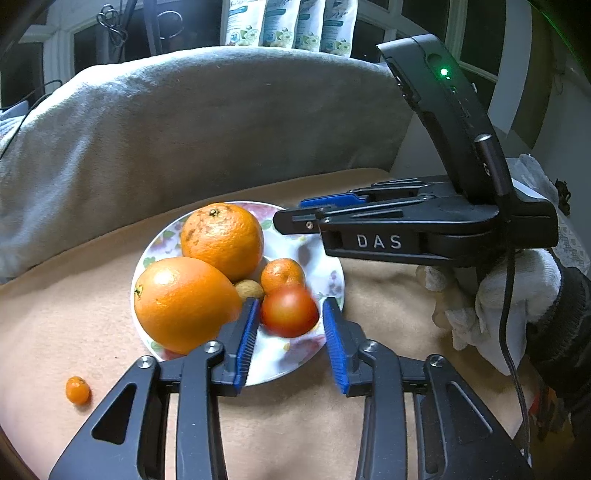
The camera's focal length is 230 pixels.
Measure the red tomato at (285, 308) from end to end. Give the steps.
Physical size ≈ 3.7 cm
Edge pixels: (275, 289), (300, 335)
Apparent size = √((300 − 275)² + (335 − 289)²) = 52 px
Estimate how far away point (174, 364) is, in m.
0.068
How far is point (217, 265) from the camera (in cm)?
16.2
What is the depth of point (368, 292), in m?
0.205
